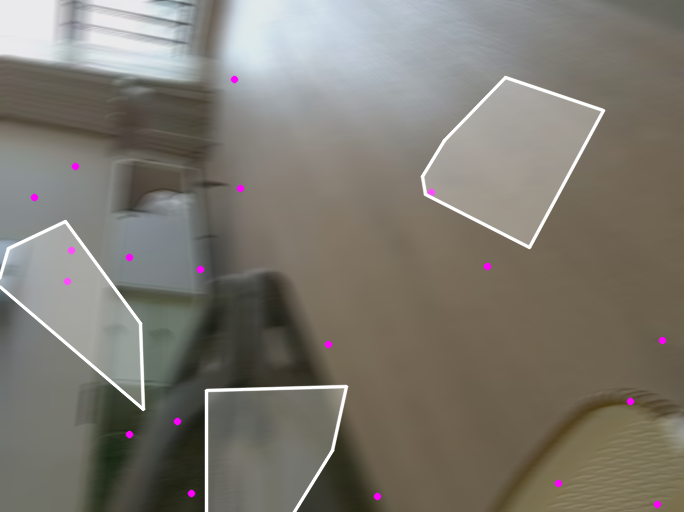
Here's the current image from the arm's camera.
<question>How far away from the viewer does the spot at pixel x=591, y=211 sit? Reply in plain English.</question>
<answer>I'd say 0.70 m.</answer>
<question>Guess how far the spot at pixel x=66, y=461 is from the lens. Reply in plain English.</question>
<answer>About 1.82 m.</answer>
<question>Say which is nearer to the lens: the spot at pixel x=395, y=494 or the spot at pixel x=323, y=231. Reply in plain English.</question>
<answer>The spot at pixel x=395, y=494 is the nearer one.</answer>
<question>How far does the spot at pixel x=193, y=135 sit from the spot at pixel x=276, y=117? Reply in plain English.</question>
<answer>It's about 1.54 m.</answer>
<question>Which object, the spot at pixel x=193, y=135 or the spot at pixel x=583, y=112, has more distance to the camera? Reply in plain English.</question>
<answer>The spot at pixel x=193, y=135 sits farther back.</answer>
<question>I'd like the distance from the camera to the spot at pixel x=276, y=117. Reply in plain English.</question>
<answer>Depth: 2.02 m.</answer>
